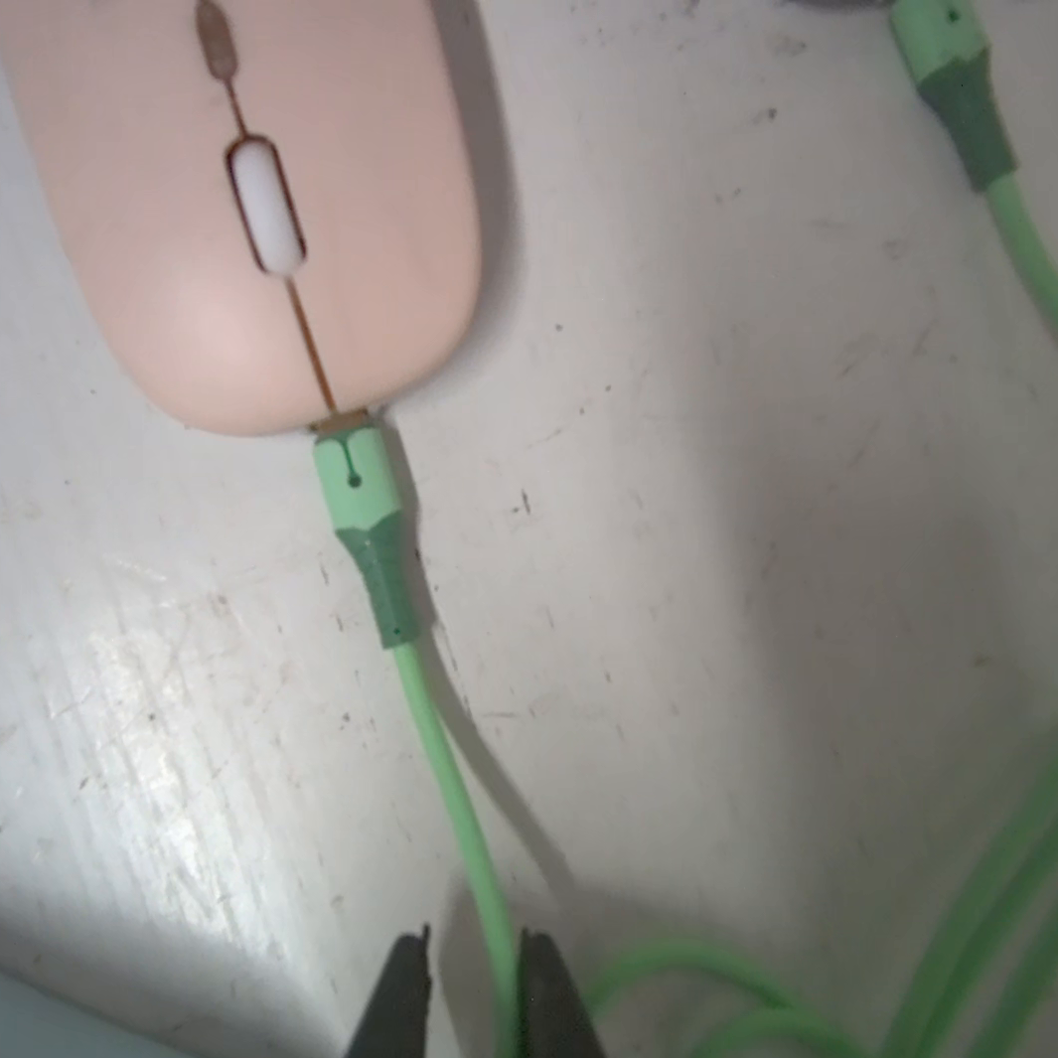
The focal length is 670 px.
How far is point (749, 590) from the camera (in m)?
0.107
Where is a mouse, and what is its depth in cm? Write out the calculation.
Location: (242, 134)
Opposite edges: (59, 235), (463, 132)
Apparent span = sqrt((463 - 59)^2 + (235 - 132)^2) = 417 px
True span ≈ 5.7 cm
Distance = focal length * true span / apparent span = 670 * 5.7 / 417 = 9.2 cm
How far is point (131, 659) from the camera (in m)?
0.104
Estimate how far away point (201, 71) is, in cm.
8.8
